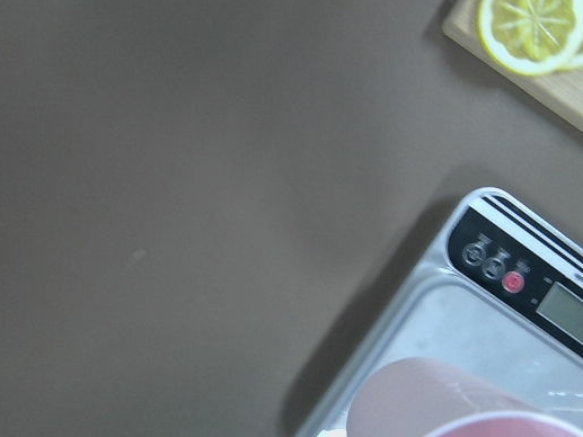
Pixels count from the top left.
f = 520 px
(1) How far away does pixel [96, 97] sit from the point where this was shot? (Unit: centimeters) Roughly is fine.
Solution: 28 cm
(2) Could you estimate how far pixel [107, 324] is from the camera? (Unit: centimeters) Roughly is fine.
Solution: 29 cm
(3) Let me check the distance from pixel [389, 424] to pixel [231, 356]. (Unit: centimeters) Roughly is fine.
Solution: 14 cm
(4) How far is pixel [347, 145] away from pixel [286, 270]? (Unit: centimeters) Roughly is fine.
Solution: 8 cm
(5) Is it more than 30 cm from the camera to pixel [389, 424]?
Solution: no
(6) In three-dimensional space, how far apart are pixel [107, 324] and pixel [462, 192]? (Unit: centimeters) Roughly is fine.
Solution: 22 cm
